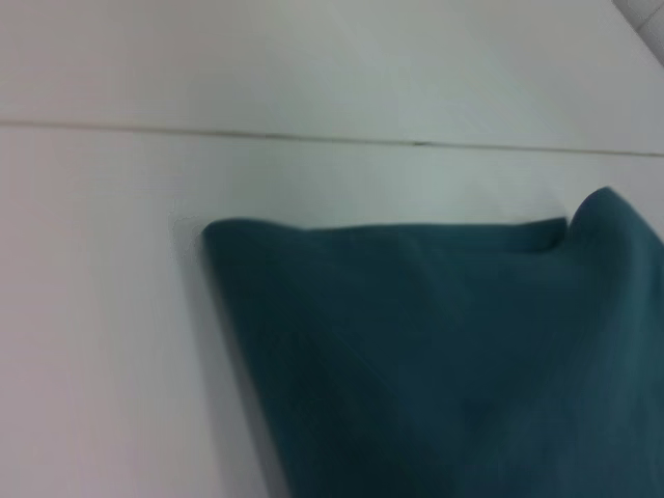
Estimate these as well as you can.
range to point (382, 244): 30.1 cm
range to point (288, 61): 38.0 cm
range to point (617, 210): 37.8 cm
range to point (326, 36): 41.6 cm
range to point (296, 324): 25.0 cm
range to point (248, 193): 30.4 cm
